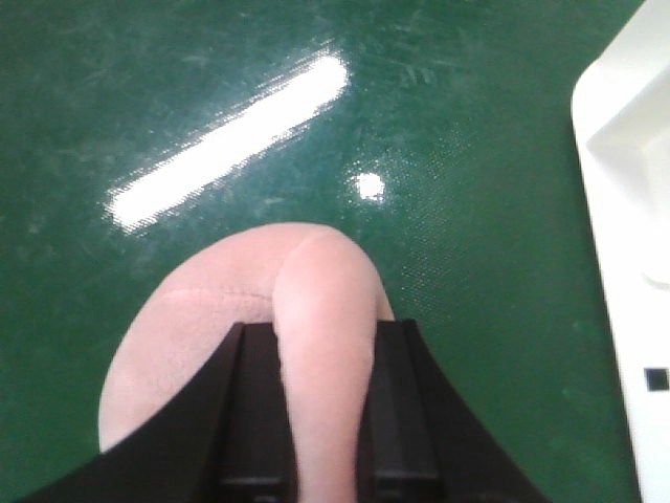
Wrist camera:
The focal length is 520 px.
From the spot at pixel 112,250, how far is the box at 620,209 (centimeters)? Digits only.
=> 17.0
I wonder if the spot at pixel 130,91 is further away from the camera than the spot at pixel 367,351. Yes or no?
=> Yes
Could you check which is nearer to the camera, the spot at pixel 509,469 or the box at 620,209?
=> spot at pixel 509,469
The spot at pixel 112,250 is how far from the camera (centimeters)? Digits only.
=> 17.7
